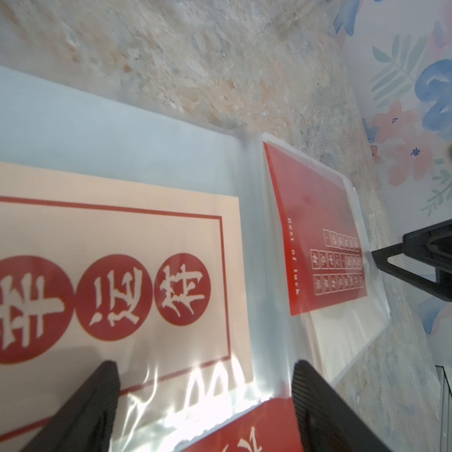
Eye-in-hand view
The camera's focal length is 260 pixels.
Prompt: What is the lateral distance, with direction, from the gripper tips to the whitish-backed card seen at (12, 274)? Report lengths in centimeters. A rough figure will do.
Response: left 6

